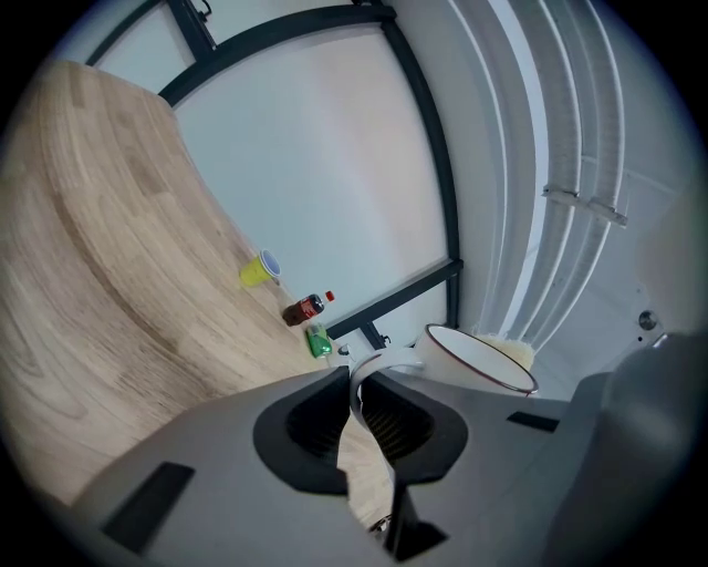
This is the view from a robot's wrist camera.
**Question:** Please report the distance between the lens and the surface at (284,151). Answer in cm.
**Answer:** About 60.5 centimeters.

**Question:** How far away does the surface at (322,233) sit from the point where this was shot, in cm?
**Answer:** About 86.3 centimeters.

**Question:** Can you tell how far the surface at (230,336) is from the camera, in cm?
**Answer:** About 25.8 centimeters.

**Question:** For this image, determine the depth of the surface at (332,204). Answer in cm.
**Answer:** About 79.7 centimeters.

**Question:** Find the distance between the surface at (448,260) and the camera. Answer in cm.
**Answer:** About 119.9 centimeters.

